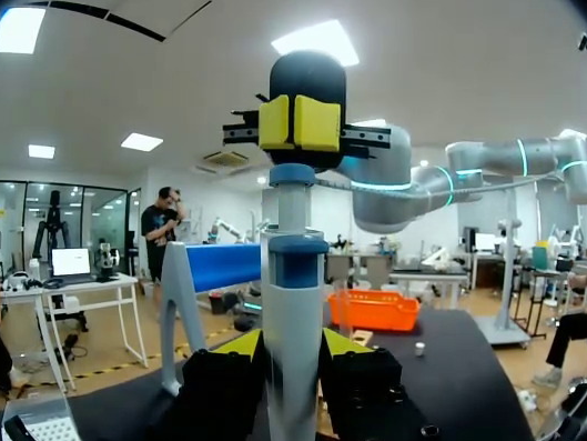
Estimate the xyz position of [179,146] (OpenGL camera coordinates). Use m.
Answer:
(-1.917, 1.300, -3.531)

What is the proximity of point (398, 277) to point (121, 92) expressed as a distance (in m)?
3.348

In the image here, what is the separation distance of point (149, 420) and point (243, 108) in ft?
9.748

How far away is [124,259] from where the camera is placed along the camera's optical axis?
4677 millimetres

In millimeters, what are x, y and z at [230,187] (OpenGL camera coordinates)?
(-1688, 912, -6148)

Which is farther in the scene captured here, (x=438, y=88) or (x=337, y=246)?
(x=337, y=246)

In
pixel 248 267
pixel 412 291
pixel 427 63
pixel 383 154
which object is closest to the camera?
pixel 383 154

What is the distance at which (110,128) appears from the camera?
2.444 metres

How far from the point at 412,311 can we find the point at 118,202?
20.525 feet

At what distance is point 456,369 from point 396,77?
2.491m

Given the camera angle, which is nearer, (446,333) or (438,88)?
(446,333)

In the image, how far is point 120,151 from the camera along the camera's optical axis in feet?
10.676

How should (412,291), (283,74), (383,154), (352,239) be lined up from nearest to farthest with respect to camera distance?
1. (283,74)
2. (383,154)
3. (412,291)
4. (352,239)

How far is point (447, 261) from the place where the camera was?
2.032 metres

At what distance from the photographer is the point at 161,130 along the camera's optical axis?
289.4 centimetres

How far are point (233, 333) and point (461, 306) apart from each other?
3.338m

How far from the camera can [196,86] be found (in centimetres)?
205.8

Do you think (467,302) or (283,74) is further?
(467,302)

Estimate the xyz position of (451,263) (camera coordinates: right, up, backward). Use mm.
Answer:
(1463, -366, -1806)

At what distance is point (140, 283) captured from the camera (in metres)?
3.928

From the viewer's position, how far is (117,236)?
4.578 meters

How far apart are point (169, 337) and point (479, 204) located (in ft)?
19.655

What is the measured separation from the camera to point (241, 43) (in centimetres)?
154.8
